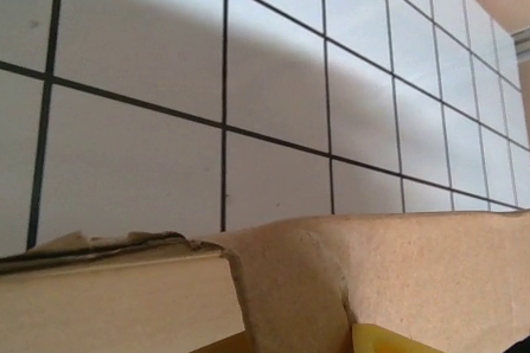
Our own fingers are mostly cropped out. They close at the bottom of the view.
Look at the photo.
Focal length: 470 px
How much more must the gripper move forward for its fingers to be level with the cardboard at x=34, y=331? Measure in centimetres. About 6.2 centimeters, forward only.
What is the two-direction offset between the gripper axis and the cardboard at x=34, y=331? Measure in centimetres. Move the gripper 10.5 centimeters left and 5.8 centimeters down.
